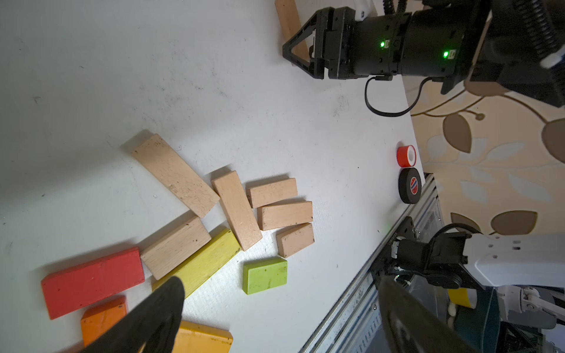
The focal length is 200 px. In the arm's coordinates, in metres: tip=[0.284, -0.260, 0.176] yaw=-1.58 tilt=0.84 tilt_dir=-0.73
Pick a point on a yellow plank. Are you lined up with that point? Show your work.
Yellow plank: at (197, 269)
Going straight down, the gripper lands at: (201, 240)
Gap right in the image: about -0.004 m
Gap up in the image: about -0.028 m
Image right, in the arm's axes = (cos(yaw), sin(yaw)) = (cos(-1.58), sin(-1.58)) = (-0.009, -1.000)
Image up, in the arm's axes = (-sin(yaw), cos(yaw)) = (1.000, -0.009)
Move = gap right * image right + gap up * image up = -0.004 * (-0.009, -1.000) + (-0.028) * (1.000, -0.009) = (-0.028, 0.004) m
New position = tip + move = (0.284, -0.260) + (-0.028, 0.004) = (0.256, -0.256) m
Length of the move = sqrt((-0.028)^2 + 0.004^2) = 0.028 m
Lined up (within 0.02 m)? 0.028 >= 0.02, so no
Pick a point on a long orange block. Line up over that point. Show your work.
Long orange block: at (101, 316)
Going straight down, the gripper lands at: (201, 240)
Gap right in the image: about -0.078 m
Gap up in the image: about -0.050 m
Image right, in the arm's axes = (cos(yaw), sin(yaw)) = (cos(-1.58), sin(-1.58)) = (-0.009, -1.000)
Image up, in the arm's axes = (-sin(yaw), cos(yaw)) = (1.000, -0.009)
Move = gap right * image right + gap up * image up = -0.078 * (-0.009, -1.000) + (-0.050) * (1.000, -0.009) = (-0.049, 0.078) m
New position = tip + move = (0.284, -0.260) + (-0.049, 0.078) = (0.235, -0.182) m
Length of the move = sqrt((-0.049)^2 + 0.078^2) = 0.092 m
Lined up to begin with (within 0.02 m)? 0.092 >= 0.02, so no
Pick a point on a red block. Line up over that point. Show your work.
Red block: at (75, 287)
Going straight down, the gripper lands at: (201, 240)
Gap right in the image: about -0.095 m
Gap up in the image: about -0.024 m
Image right, in the arm's axes = (cos(yaw), sin(yaw)) = (cos(-1.58), sin(-1.58)) = (-0.009, -1.000)
Image up, in the arm's axes = (-sin(yaw), cos(yaw)) = (1.000, -0.009)
Move = gap right * image right + gap up * image up = -0.095 * (-0.009, -1.000) + (-0.024) * (1.000, -0.009) = (-0.023, 0.095) m
New position = tip + move = (0.284, -0.260) + (-0.023, 0.095) = (0.261, -0.165) m
Length of the move = sqrt((-0.023)^2 + 0.095^2) = 0.098 m
Lined up to begin with (within 0.02 m)? 0.098 >= 0.02, so no
